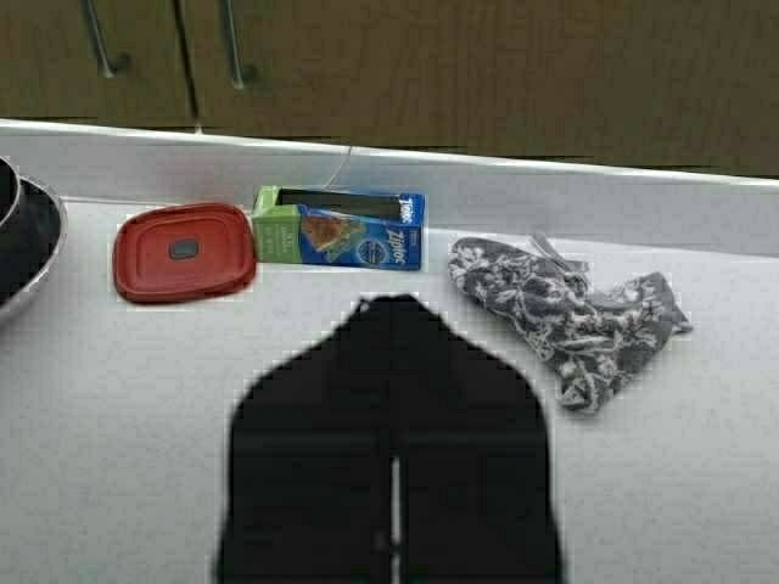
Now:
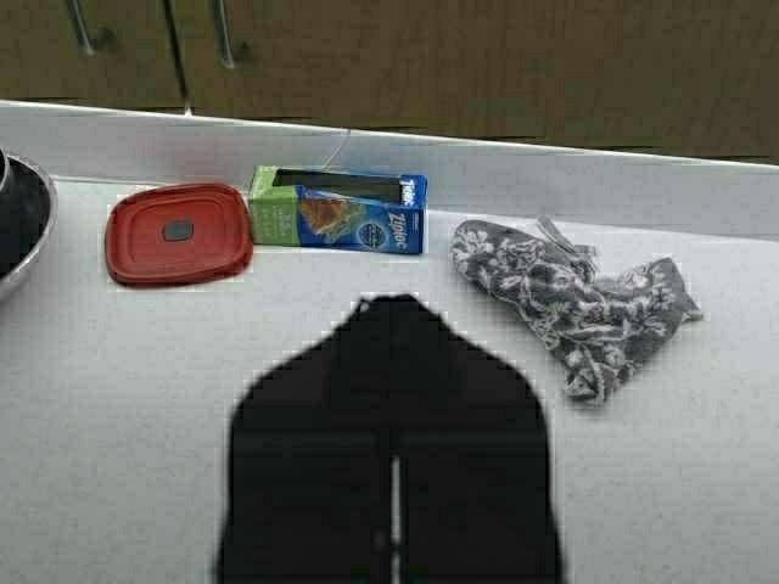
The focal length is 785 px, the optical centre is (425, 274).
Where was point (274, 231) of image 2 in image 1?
[276, 249]
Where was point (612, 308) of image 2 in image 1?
[604, 320]
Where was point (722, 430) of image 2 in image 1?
[712, 437]
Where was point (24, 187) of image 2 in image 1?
[34, 207]
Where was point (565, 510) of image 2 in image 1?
[560, 514]
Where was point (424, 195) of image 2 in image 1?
[422, 213]
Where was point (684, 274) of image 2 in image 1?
[674, 288]
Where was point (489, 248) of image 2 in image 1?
[485, 264]
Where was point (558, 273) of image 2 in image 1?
[551, 286]
